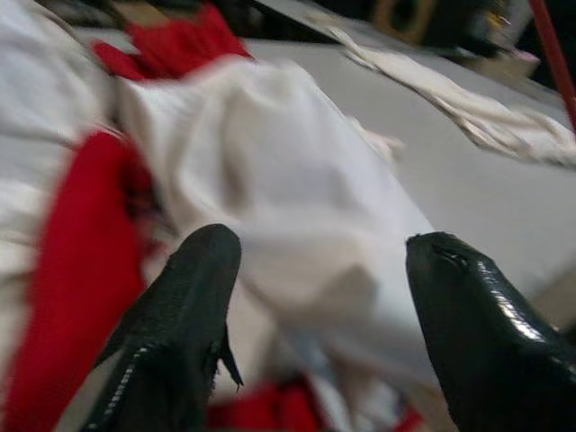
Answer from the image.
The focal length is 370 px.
**Question:** Is pixel x=277, y=211 nearer the camera than pixel x=157, y=92, or is it the reverse?
**Answer:** pixel x=277, y=211

**Question:** Work out how far pixel x=413, y=256 is from the camera's viewpoint. No need to be exact.
**Answer:** ~97 millimeters

**Question:** What's the depth of pixel x=415, y=96 in this frame? No need to be exact.
**Answer:** ~645 millimeters

**Question:** From the camera, how far is pixel x=56, y=85? No need to be exact.
**Answer:** ~205 millimeters

**Question:** Taking depth into account, what's the distance between pixel x=56, y=85 and pixel x=277, y=211? No need to be exact.
**Answer:** ~159 millimeters

**Question:** Measure pixel x=415, y=96 to pixel x=230, y=100, straight line. No need to be exact.
**Answer:** ~554 millimeters

**Question:** What is the Euclidean distance between pixel x=280, y=197 and pixel x=157, y=92? No need to be exact.
**Answer:** ~103 millimeters

